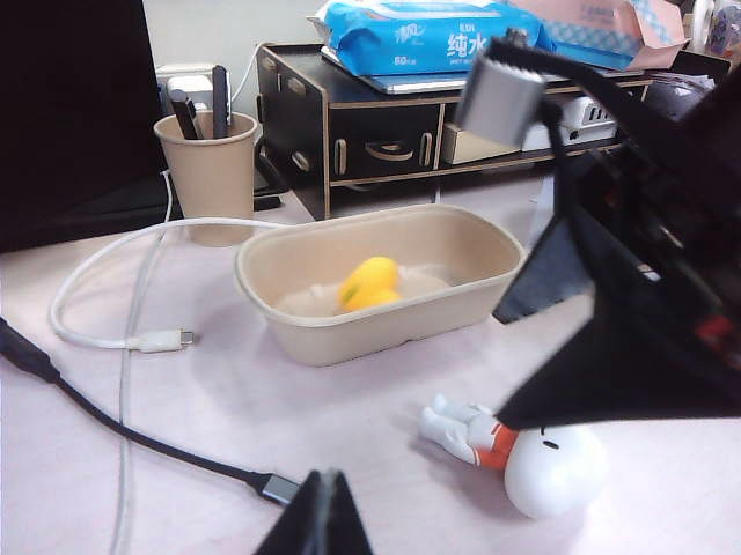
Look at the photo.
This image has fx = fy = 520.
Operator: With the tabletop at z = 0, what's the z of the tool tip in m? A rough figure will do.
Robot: 0.14
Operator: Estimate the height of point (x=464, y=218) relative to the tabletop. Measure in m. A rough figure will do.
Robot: 0.04
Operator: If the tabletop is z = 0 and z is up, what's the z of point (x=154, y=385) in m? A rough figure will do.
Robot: 0.00
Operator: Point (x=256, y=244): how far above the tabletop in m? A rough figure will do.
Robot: 0.05
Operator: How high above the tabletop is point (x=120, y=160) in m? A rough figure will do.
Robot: 0.07
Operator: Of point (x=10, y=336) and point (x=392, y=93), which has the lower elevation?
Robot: point (x=10, y=336)
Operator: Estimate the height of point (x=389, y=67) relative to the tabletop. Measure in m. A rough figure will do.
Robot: 0.13
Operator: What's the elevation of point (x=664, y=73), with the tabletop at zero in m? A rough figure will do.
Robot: 0.11
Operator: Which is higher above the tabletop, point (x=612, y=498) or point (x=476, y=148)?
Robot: point (x=476, y=148)
